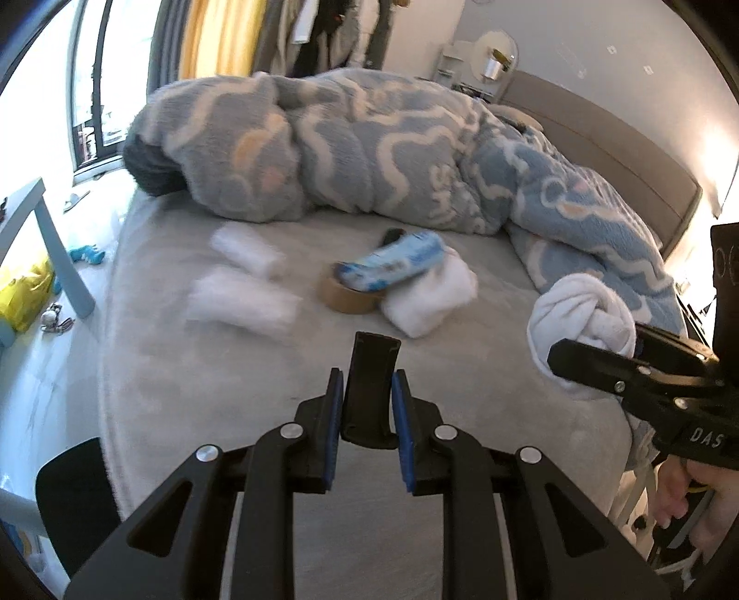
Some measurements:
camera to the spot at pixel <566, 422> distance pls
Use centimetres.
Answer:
18 cm.
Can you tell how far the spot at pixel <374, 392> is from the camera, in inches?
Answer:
5 in.
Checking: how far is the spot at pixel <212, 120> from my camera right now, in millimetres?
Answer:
169 mm.
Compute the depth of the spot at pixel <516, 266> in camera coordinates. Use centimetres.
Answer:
36 cm.
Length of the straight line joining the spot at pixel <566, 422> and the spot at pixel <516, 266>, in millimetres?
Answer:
235 mm.
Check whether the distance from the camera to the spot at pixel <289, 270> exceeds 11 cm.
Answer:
Yes.
